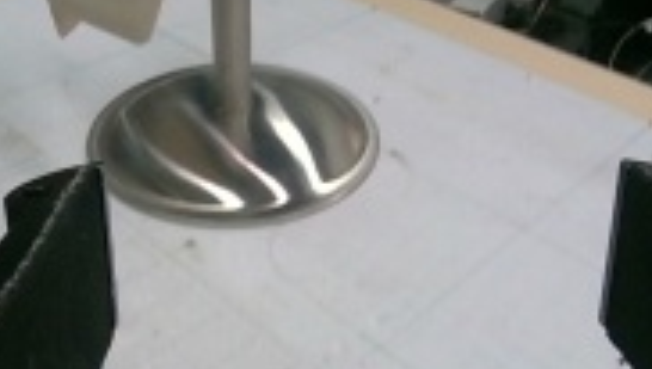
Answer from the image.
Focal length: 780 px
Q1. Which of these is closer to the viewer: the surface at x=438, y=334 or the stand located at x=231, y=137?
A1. That would be the surface at x=438, y=334.

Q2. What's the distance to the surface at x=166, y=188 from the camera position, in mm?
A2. Around 359 millimeters.

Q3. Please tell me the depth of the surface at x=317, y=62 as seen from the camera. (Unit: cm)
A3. Roughly 47.3 centimeters.

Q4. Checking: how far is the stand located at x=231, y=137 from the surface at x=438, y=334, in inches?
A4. Close to 5.9 inches.

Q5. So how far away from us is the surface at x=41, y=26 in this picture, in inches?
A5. Looks like 19.5 inches.

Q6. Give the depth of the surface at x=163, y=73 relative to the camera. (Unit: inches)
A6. Looks like 17.8 inches.

